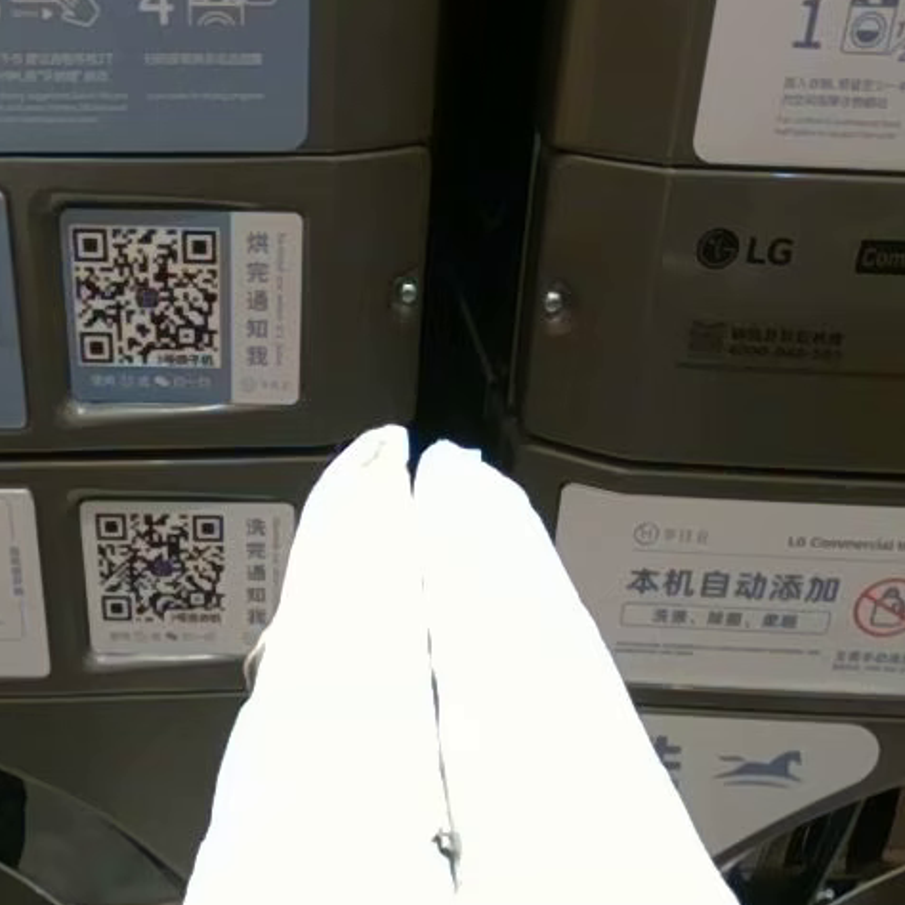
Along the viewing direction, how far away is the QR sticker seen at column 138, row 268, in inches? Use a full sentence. From the lens, the QR sticker seen at column 138, row 268 is about 21 inches away.
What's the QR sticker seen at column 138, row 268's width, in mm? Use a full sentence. To fit around the QR sticker seen at column 138, row 268, the fingers should spread 63 millimetres.
